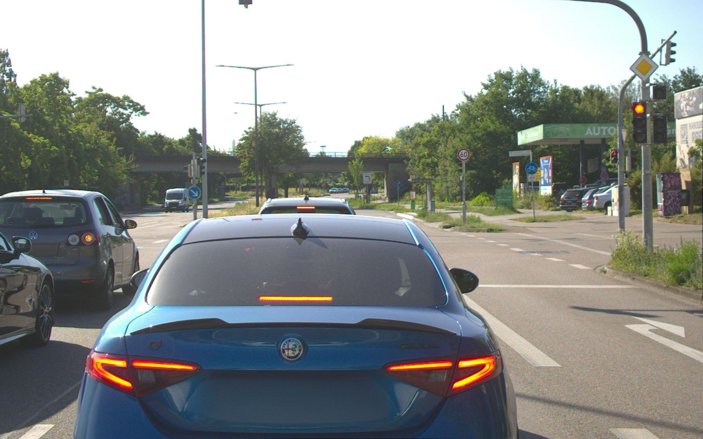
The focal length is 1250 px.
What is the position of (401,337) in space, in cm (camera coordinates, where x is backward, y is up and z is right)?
(-459, -45, 19)

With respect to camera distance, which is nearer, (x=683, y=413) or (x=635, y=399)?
(x=683, y=413)

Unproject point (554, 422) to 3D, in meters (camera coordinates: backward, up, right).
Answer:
(-8.51, -1.40, 1.39)

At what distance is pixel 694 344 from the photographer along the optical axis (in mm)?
13271

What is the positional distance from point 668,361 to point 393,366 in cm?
781

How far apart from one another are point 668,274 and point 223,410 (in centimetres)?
1784

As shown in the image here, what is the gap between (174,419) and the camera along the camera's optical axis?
4584mm

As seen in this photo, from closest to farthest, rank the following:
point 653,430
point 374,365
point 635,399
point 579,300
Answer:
point 374,365 → point 653,430 → point 635,399 → point 579,300

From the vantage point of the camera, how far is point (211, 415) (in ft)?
15.0

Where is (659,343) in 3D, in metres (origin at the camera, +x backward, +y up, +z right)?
(-13.39, -1.36, 3.31)

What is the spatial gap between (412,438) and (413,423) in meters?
0.06

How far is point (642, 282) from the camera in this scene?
22.2m

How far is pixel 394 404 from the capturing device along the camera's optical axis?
460 cm

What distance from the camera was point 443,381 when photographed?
4686mm

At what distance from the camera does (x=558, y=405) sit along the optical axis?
920 cm

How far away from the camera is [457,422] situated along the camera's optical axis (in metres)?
4.62

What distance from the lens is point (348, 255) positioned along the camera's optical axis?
504cm

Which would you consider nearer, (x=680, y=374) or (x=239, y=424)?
(x=239, y=424)

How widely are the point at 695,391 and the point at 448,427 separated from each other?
237 inches

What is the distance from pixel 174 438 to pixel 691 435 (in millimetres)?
4614

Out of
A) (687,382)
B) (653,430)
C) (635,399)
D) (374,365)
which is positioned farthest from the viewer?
(687,382)

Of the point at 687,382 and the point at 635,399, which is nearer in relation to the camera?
the point at 635,399

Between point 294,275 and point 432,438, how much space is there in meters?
0.82
